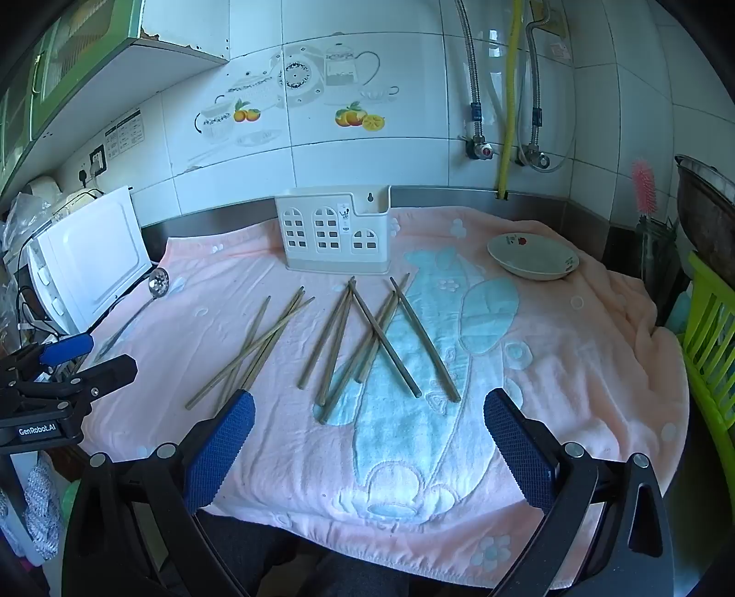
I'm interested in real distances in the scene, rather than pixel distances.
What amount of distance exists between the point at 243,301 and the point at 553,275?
0.52m

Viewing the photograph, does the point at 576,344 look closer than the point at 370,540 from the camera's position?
No

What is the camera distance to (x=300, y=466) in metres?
0.21

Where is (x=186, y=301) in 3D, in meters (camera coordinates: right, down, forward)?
(-0.329, -0.020, 0.443)

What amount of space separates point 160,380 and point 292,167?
0.49 meters

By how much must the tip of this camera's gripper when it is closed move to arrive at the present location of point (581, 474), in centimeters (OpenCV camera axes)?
(5.7, 0.7, -7.9)

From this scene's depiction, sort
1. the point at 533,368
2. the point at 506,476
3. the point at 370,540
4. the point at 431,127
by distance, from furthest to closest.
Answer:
the point at 431,127, the point at 533,368, the point at 370,540, the point at 506,476

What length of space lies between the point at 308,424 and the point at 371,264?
0.966 ft

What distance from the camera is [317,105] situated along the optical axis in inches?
18.06

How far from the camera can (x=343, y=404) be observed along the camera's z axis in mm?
269

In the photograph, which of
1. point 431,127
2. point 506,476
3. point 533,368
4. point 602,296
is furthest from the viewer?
point 431,127

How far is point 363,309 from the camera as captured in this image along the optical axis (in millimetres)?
382

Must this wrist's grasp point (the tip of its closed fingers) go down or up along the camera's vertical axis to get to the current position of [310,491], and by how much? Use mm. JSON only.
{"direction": "down", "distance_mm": 110}

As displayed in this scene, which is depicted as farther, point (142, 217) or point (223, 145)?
point (142, 217)

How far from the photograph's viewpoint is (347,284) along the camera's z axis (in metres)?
0.46

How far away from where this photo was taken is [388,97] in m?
0.45

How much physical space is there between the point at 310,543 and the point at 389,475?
20.1 cm

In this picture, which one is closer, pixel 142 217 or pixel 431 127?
pixel 431 127

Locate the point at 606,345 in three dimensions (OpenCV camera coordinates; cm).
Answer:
(32.4, 4.4, 27.8)

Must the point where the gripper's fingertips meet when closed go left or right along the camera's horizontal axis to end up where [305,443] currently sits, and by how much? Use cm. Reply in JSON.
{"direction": "left", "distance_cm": 5.7}

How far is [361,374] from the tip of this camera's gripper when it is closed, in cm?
17.0

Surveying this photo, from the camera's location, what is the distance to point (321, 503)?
0.20 m

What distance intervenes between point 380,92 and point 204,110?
39.7cm

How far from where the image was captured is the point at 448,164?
1.720 feet

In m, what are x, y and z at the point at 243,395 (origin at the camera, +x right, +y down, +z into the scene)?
(-0.048, 0.032, 0.099)

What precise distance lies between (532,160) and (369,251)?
404 millimetres

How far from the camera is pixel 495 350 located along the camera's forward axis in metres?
0.31
